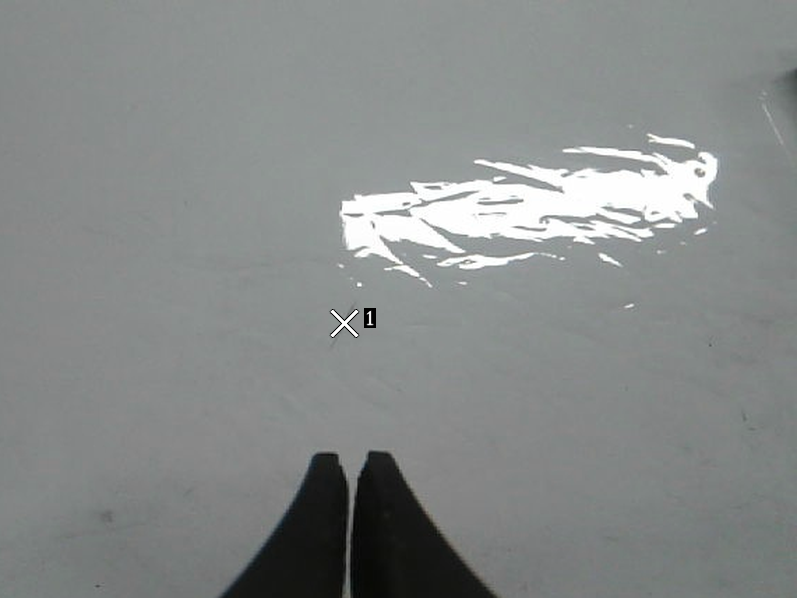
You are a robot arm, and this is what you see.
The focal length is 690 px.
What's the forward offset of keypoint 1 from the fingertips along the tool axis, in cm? About 10.4 cm.
